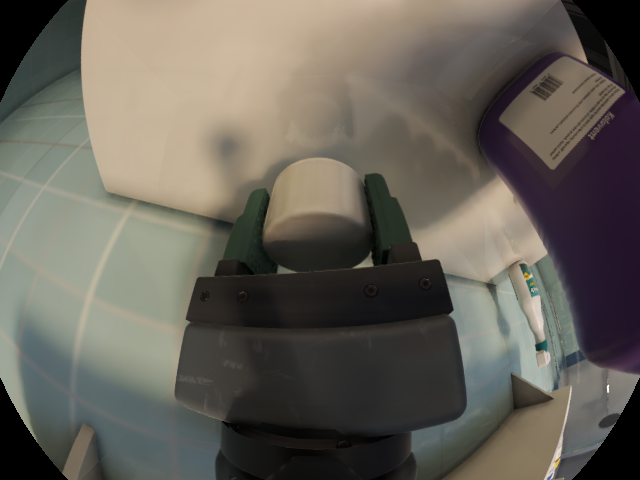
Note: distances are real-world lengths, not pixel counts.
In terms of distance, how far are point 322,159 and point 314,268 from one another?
2.40 inches

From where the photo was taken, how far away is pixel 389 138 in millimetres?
150

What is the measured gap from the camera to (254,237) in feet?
0.324

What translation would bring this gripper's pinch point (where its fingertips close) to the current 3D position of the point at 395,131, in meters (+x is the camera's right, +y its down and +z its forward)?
(0.061, -0.064, 0.015)

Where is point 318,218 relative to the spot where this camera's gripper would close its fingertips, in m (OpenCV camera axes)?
(0.000, 0.014, -0.042)

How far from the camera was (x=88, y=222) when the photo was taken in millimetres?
142

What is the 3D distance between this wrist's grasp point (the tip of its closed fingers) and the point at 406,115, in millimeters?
99

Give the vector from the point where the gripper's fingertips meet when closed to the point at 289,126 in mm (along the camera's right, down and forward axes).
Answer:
(-23, -64, 13)

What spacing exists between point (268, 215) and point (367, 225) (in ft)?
0.152

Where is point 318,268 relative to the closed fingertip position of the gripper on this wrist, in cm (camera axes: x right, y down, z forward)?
(0.0, 3.9, -0.9)

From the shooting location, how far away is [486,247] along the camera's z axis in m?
0.288

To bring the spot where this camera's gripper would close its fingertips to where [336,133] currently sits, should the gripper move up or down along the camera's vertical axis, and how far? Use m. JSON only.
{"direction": "up", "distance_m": 0.060}

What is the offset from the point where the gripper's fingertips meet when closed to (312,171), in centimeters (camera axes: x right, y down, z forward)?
(-0.3, -1.1, -3.1)

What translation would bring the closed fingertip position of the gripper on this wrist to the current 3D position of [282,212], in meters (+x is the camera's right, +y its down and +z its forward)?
(-0.015, 0.011, -0.042)

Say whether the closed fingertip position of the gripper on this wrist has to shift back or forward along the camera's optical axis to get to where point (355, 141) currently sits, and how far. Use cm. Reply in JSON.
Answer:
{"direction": "forward", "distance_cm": 2.5}

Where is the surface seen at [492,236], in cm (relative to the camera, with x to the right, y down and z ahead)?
(28.2, -0.6, 26.2)

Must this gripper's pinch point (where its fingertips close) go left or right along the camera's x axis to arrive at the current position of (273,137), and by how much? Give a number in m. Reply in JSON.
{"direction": "left", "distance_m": 0.036}

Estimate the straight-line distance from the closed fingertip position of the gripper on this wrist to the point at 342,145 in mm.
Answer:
63

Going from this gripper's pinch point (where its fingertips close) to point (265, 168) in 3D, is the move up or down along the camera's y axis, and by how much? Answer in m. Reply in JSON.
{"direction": "up", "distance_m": 0.041}

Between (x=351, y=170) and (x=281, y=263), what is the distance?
0.065 metres
